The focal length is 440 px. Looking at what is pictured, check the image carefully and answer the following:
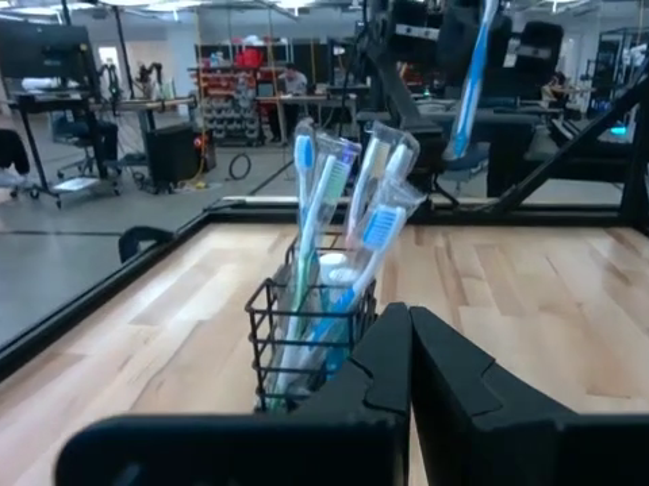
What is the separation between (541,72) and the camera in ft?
1.515

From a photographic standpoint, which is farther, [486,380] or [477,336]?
[477,336]

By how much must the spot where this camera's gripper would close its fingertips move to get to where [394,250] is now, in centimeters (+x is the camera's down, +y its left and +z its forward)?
(-0.9, -8.6, 55.5)

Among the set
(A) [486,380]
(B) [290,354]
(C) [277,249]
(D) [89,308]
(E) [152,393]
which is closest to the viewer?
(A) [486,380]

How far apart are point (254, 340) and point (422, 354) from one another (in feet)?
0.807

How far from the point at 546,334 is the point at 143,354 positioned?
41.3cm

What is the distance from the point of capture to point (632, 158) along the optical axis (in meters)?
0.661

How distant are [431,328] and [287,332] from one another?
243 mm

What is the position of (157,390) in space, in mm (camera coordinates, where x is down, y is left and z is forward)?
(132, 148, 403)

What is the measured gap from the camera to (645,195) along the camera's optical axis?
66.5cm

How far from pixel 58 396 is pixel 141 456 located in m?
0.444

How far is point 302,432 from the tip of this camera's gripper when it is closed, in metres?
0.076

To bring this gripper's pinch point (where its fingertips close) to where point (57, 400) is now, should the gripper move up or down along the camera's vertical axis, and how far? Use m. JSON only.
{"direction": "down", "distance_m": 0.117}

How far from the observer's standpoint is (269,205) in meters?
0.838

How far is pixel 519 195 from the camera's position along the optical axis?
72.7 centimetres

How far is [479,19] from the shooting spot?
42.5 centimetres

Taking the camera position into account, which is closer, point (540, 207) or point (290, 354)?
point (290, 354)

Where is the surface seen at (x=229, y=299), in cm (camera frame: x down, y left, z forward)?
(6.9, 11.5, 55.0)

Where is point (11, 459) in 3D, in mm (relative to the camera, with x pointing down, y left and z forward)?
(162, 232, 347)

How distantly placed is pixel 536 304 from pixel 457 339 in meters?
0.468

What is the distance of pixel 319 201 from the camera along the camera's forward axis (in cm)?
30.5

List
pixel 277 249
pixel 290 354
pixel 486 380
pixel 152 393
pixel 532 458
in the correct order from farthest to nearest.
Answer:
pixel 277 249 > pixel 152 393 > pixel 290 354 > pixel 486 380 > pixel 532 458

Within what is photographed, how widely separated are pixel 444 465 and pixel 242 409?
1.086 ft

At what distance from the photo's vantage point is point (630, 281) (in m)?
0.526

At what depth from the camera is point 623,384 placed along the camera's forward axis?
36.3 centimetres

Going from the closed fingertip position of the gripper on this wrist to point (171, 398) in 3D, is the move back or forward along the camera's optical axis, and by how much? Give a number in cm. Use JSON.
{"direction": "forward", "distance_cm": 28.3}

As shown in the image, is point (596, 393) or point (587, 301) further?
point (587, 301)
